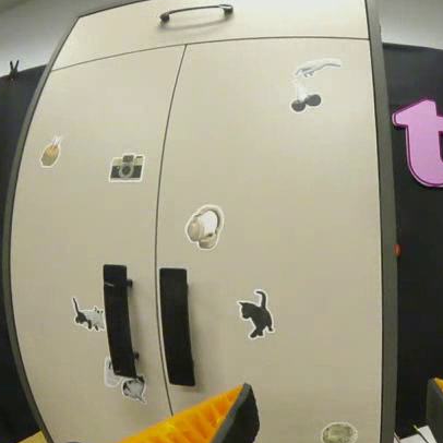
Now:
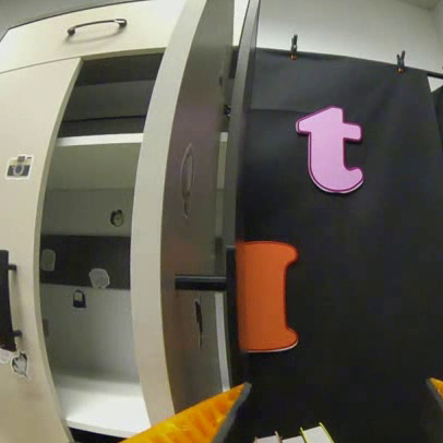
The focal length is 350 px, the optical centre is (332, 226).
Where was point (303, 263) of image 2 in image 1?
[406, 259]
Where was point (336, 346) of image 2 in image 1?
[436, 342]
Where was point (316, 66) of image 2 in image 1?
[402, 57]
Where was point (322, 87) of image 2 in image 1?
[409, 79]
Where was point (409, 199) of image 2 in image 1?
out of view
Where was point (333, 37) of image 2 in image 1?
[407, 27]
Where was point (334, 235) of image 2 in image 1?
[434, 229]
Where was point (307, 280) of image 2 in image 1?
[410, 277]
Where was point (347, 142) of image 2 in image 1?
[442, 135]
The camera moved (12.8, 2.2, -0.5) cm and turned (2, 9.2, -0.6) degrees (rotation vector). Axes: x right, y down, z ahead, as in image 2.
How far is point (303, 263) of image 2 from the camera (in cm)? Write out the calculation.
Match in image 1: (406, 259)
Lens distortion: too large to triangulate
Estimated depth: about 94.3 cm
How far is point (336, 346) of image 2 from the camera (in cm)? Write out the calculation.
Match in image 1: (436, 342)
Lens distortion: too large to triangulate
Estimated depth: about 91.5 cm
